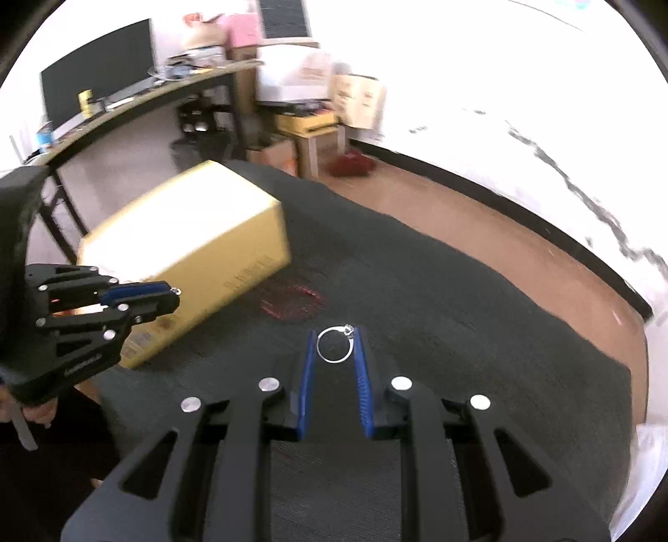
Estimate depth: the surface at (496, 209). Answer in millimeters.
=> 1247
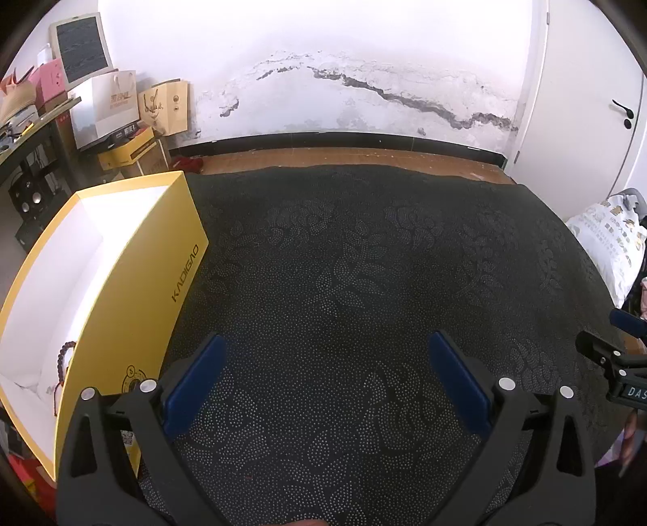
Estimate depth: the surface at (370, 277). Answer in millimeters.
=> 263
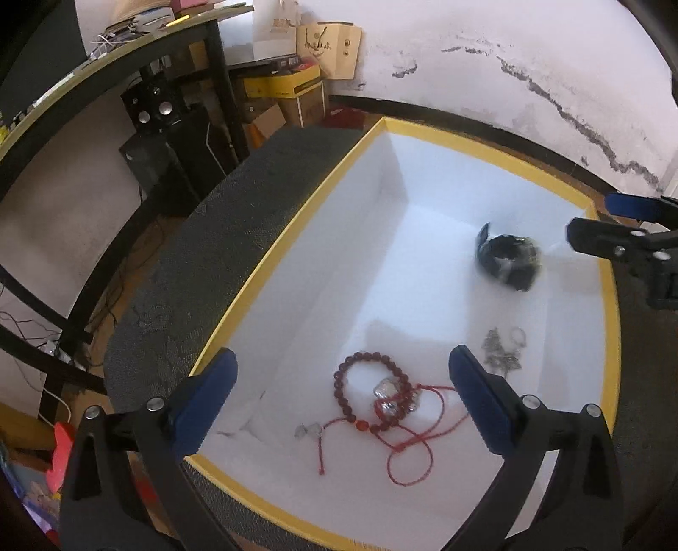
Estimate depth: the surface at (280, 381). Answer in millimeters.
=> 200
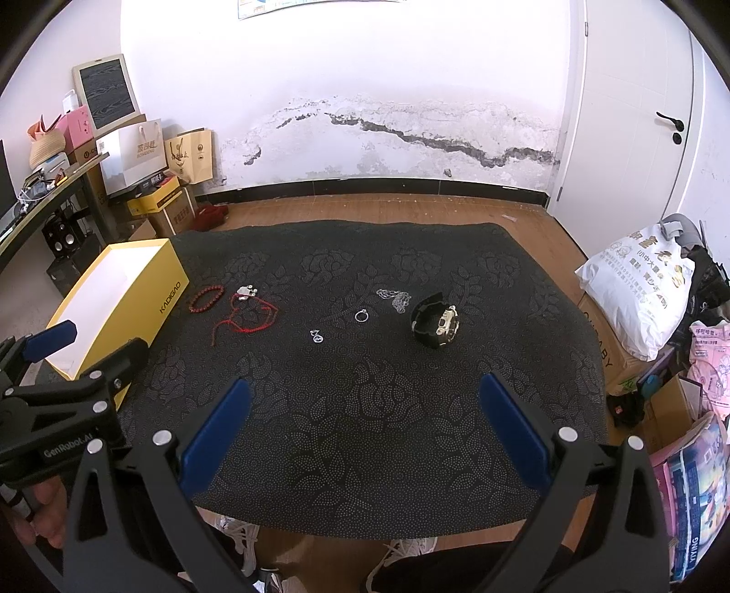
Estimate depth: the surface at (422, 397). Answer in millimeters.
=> 322
